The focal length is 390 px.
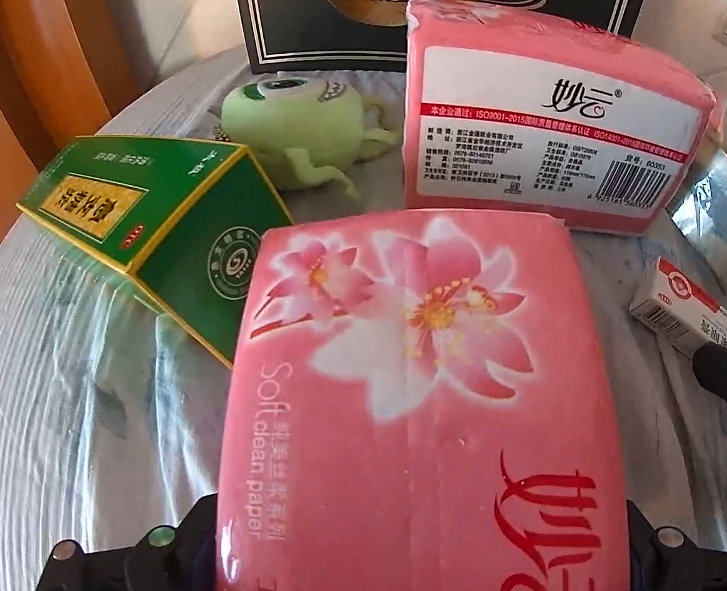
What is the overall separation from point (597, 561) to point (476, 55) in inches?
5.05

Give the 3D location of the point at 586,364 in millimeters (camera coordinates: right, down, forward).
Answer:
(49, 14, 73)

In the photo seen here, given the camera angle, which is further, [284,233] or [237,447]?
[284,233]

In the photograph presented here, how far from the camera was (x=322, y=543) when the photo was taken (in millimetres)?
62

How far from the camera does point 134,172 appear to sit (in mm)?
113

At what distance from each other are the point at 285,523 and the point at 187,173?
99 mm

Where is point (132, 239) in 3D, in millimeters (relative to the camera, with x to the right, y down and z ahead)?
(-64, -17, 92)

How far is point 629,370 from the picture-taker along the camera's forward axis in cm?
11.5

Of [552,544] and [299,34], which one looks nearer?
[552,544]

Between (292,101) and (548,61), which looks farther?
(292,101)

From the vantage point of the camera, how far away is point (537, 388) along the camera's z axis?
0.072 metres

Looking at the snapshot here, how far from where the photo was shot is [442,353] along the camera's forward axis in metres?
0.080

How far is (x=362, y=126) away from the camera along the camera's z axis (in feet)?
0.520

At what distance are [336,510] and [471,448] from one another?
0.029 meters

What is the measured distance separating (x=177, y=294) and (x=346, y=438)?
6.2 centimetres

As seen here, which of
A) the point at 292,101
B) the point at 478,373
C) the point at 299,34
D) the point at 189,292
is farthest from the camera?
the point at 299,34

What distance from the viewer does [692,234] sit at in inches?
4.83

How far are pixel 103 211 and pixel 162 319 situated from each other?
5.6 cm

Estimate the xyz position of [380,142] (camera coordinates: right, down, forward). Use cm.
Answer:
(0.6, -7.2, 17.1)

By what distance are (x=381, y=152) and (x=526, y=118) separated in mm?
90

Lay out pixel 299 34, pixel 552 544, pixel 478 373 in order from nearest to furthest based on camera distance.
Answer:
pixel 552 544
pixel 478 373
pixel 299 34

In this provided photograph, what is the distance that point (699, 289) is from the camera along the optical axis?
0.114 metres

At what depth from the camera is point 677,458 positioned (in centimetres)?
9.4
